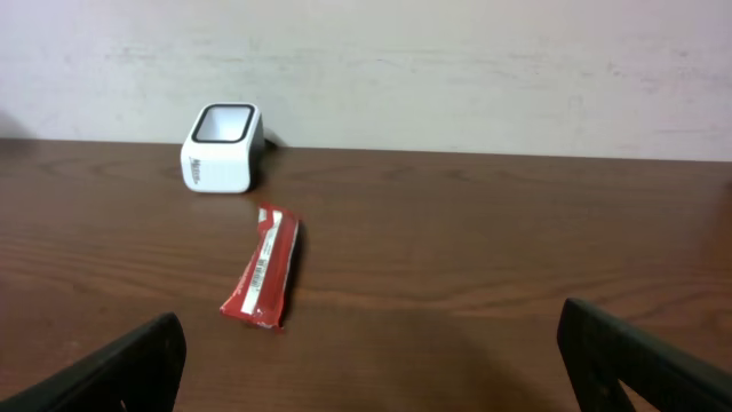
**Question:** How far away is the package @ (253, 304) from the hand's fingertips? A rough figure will do. Reply in plain English.
**Answer:** I estimate 216 mm.

